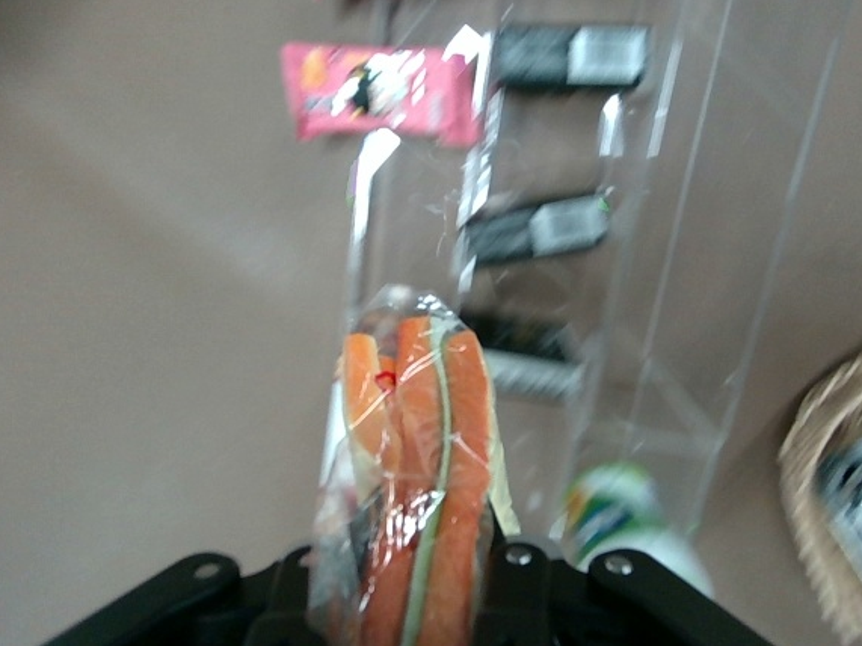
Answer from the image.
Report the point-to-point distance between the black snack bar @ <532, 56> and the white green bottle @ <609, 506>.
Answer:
22.2 cm.
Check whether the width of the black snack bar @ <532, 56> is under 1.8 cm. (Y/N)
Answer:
N.
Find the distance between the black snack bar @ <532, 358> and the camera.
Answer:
31.6 cm.
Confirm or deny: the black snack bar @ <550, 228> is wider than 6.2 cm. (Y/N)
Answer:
N.
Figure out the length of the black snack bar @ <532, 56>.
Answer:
7.3 cm.
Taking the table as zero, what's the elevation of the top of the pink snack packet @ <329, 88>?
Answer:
6.7 cm.
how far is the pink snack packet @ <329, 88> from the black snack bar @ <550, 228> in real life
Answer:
17.0 cm.
